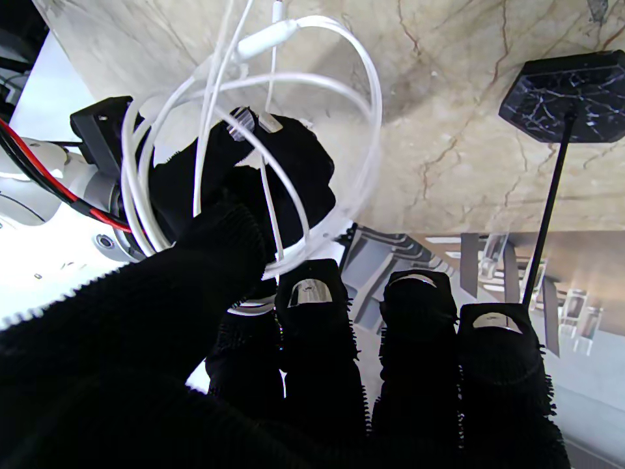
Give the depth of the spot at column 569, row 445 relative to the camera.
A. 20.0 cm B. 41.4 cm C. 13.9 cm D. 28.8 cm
B.
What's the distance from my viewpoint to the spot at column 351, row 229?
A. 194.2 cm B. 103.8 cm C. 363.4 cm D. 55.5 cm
B.
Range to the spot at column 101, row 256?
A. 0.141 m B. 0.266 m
B.
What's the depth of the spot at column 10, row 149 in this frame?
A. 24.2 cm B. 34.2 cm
A.
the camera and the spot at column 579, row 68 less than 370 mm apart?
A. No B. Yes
B.
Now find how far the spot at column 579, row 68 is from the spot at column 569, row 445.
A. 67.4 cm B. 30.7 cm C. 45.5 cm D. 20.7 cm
C.
